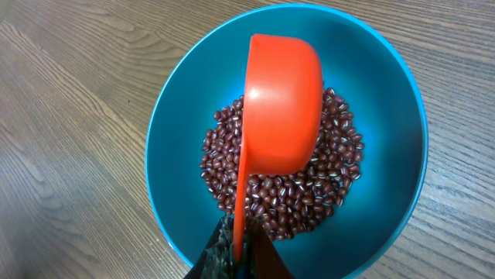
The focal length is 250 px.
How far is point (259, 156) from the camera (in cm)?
9.6
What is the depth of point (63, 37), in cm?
46.7
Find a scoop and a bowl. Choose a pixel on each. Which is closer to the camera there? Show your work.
Scoop: pixel (284, 81), depth ≈ 9.2 cm
Bowl: pixel (332, 252), depth ≈ 14.3 cm
Depths: 9.2 < 14.3
Closer to the camera: scoop
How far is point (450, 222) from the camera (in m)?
0.180
